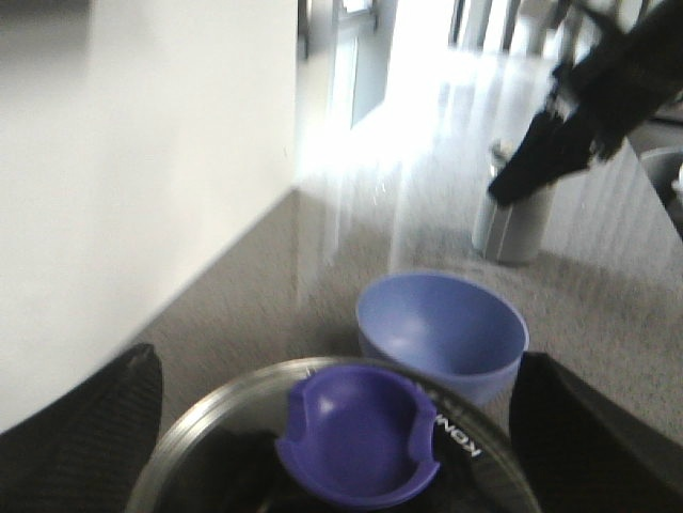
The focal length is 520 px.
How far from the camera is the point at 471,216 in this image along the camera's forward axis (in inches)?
31.32

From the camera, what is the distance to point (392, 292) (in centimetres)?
51.9

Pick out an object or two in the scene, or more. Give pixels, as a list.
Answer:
- glass lid [215,429]

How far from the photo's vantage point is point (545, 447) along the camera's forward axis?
100mm

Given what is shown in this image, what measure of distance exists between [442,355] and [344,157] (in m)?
0.54

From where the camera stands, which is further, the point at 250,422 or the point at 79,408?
the point at 250,422

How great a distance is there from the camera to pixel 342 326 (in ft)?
1.77

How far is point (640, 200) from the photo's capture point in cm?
90.8

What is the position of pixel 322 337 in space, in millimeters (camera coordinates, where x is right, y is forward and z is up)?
(-19, 521, -101)

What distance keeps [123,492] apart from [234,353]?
15.87 inches

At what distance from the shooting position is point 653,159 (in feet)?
3.67

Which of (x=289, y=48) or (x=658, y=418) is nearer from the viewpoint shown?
(x=658, y=418)

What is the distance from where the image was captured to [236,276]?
0.60 meters

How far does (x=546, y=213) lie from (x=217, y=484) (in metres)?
0.56

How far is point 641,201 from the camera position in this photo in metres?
0.90

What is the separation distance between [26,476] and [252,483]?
6.16 inches

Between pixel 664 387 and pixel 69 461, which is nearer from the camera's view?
pixel 69 461

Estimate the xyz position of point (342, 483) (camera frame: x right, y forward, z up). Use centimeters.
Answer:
(0.0, 17.5, -8.2)
